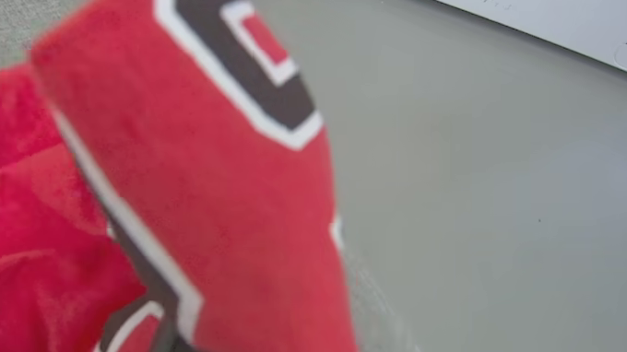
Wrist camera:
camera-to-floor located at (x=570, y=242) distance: 779 mm.
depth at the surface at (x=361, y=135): 715 mm.
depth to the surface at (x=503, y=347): 665 mm.
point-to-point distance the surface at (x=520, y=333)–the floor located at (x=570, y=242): 185 mm.
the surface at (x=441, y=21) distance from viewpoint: 865 mm.
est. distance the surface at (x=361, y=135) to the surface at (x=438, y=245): 196 mm.
